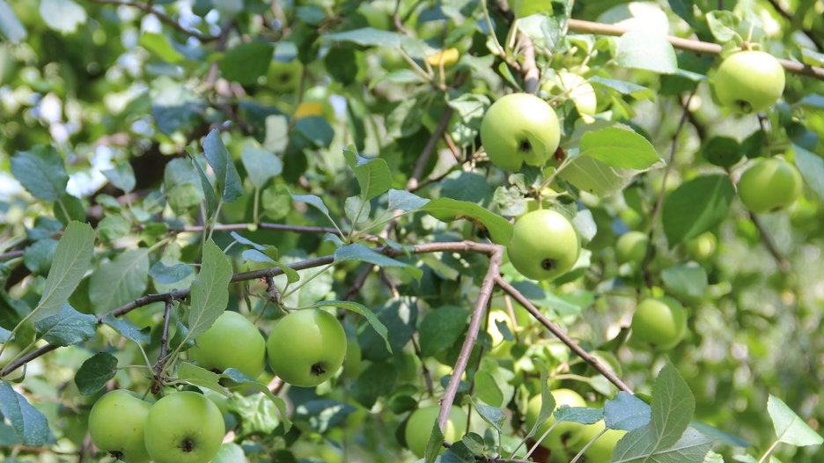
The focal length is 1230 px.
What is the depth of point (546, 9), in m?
0.949
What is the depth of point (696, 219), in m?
1.133
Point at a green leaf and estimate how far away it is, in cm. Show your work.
Pixel: (65, 268)
Edge pixels: (37, 320), (86, 224)
Size in pixels = sqrt((86 - 37)**2 + (320 - 224)**2) = 108 px
Real size ~ 6.7 cm
Distance from the camera = focal length * real size / size in pixels = 1230 * 6.7 / 108 = 76.3 cm
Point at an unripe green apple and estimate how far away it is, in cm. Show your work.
Pixel: (519, 131)
Edge pixels: (481, 139), (559, 124)
Size in pixels = sqrt((559 - 481)**2 + (139 - 124)**2) = 79 px
Real size ~ 5.7 cm
Distance from the camera = focal length * real size / size in pixels = 1230 * 5.7 / 79 = 88.7 cm
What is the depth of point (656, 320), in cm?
110.5
